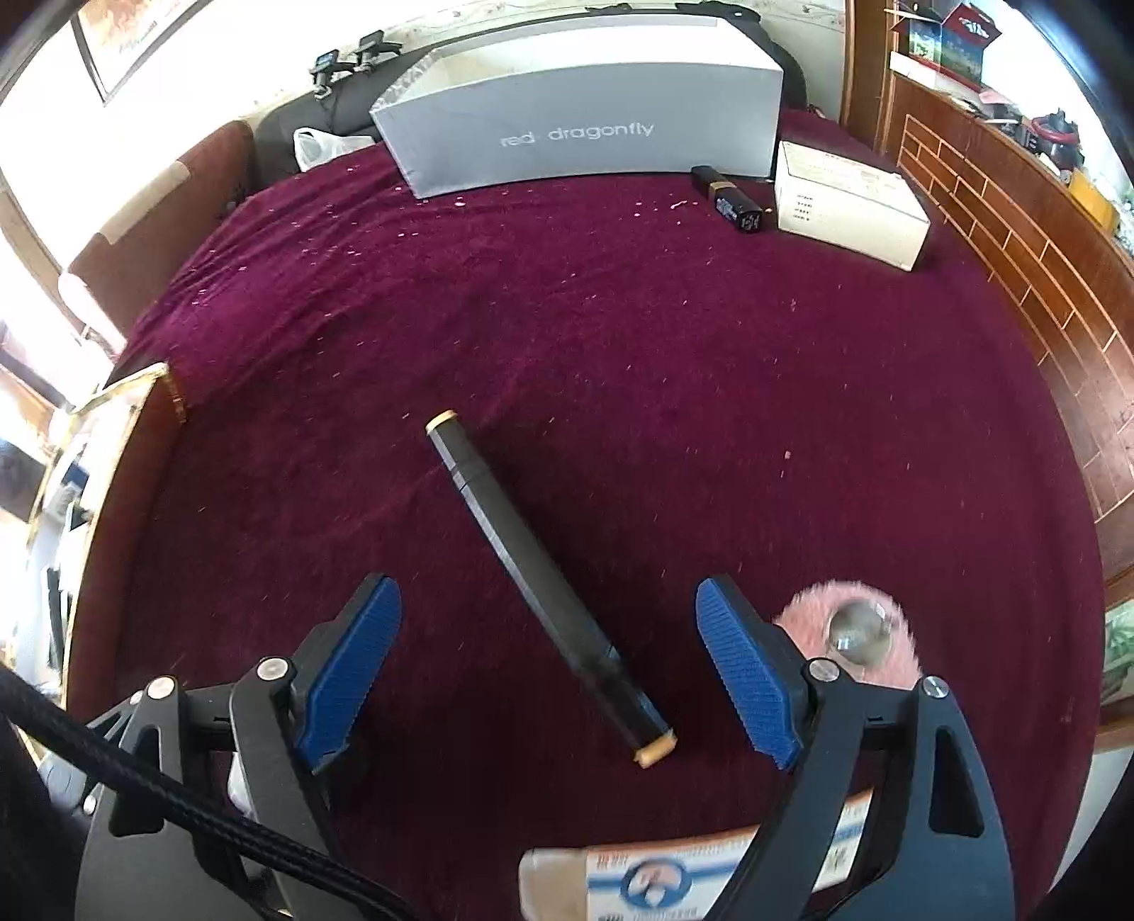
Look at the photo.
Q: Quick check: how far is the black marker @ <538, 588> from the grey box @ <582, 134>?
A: 29.0 centimeters
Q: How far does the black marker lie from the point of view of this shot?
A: 12.9 centimeters
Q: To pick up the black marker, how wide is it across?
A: 1.4 centimeters
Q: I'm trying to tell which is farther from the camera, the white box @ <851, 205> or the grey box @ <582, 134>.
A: the grey box
